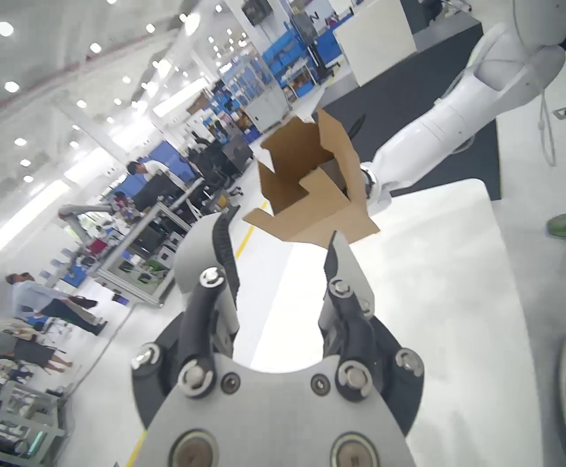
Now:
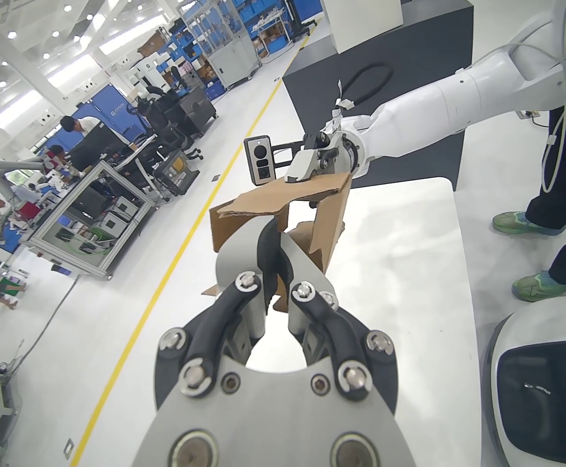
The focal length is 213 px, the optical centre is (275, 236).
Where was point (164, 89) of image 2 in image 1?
[209, 140]
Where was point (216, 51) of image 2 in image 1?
[251, 103]
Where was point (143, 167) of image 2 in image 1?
[192, 205]
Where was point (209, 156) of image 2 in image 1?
[248, 192]
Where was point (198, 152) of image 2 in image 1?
[238, 189]
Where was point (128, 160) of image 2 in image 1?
[180, 200]
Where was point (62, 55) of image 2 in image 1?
[123, 119]
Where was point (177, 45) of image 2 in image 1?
[218, 102]
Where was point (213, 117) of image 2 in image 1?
[250, 158]
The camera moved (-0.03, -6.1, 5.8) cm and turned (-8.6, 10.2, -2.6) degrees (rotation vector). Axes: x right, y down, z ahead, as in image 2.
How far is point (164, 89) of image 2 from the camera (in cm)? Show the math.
In image 1: (209, 140)
Lens distortion: too large to triangulate
Estimated depth ≈ 388.5 cm
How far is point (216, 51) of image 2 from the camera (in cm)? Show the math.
In image 1: (251, 103)
Lens distortion: too large to triangulate
Estimated depth ≈ 490.7 cm
